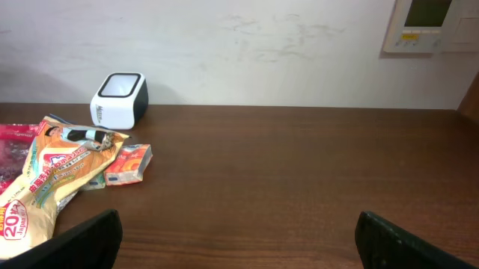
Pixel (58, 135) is 8.4 centimeters above the table.
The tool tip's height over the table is 17.2 centimeters.
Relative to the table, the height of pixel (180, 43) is 15.1 centimeters.
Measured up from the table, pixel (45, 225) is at 2.6 centimeters.
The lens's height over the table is 24.9 centimeters.
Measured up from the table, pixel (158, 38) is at 16.3 centimeters.
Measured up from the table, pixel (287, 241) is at 0.0 centimeters.
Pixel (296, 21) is 20.3 centimeters above the table.
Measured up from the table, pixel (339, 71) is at 9.2 centimeters.
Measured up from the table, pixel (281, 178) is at 0.0 centimeters.
